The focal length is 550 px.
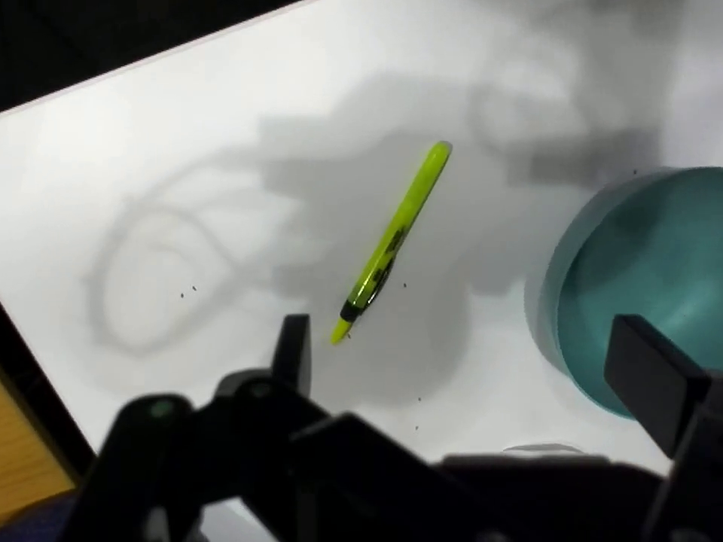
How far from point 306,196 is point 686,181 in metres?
0.247

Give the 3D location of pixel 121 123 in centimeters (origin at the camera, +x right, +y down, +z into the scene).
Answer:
(-14.8, -9.1, 33.9)

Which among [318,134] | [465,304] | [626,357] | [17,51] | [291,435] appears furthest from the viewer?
[17,51]

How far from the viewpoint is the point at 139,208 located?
35.7cm

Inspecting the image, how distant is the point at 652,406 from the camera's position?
5.40 inches

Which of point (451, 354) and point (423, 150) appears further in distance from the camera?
point (451, 354)

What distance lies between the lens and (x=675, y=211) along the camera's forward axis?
38.5 cm

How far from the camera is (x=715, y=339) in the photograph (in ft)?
1.305

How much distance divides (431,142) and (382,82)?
0.049 metres

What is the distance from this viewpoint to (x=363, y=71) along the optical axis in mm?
342

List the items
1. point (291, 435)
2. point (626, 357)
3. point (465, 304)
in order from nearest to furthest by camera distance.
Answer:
point (291, 435), point (626, 357), point (465, 304)

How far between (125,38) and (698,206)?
0.752 metres

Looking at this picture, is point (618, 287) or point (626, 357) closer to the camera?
point (626, 357)

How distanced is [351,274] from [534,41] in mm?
189

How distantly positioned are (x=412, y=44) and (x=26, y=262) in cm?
28.6

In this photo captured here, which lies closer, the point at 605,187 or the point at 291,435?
the point at 291,435

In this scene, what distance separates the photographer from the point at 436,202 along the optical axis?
1.228ft

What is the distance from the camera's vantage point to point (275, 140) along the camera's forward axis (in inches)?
13.81

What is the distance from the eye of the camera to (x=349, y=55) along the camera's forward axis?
338 millimetres

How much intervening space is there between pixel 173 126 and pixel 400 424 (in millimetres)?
270

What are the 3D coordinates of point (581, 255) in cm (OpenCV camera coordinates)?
(15.5, -1.1, 39.3)

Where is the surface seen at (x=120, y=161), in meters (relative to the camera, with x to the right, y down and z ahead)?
(-0.152, -0.069, 0.347)

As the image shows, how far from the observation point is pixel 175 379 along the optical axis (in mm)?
400
